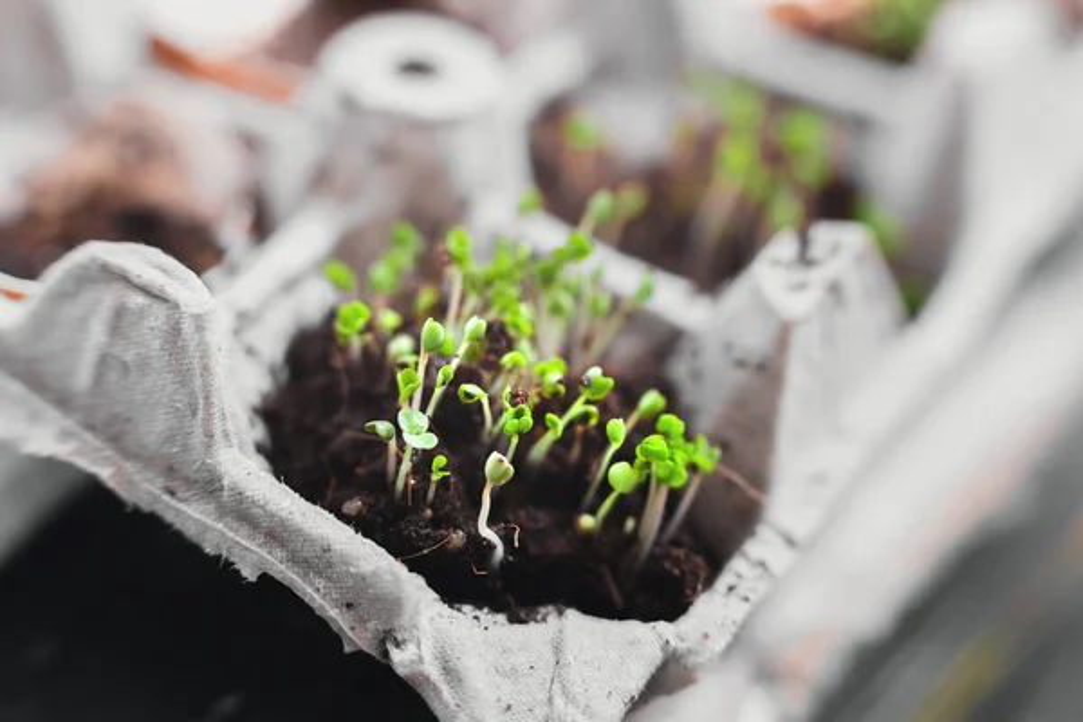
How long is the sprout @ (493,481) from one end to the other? around 1 cm
